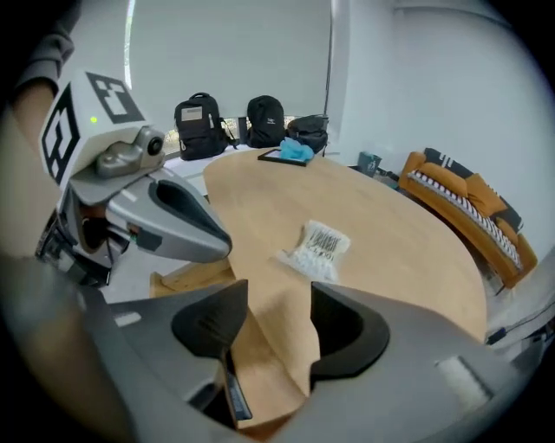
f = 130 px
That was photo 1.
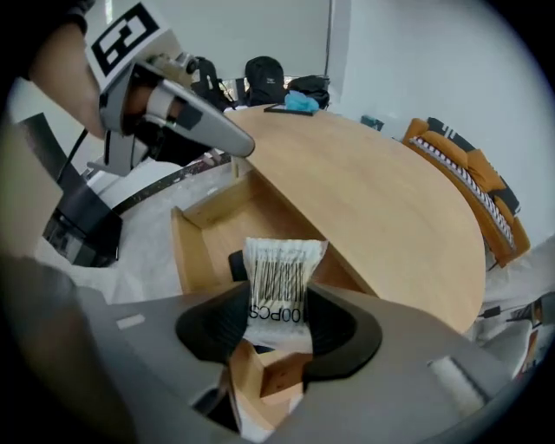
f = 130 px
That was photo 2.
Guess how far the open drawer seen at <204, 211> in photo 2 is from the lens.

~10.2 in

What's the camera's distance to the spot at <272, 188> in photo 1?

~12.8 in

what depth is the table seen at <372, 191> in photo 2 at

~6.8 in

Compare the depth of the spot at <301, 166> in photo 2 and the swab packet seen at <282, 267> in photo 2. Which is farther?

The spot at <301, 166> in photo 2

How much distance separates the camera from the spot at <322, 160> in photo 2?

~8.5 in

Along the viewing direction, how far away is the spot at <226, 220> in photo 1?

~9.3 in

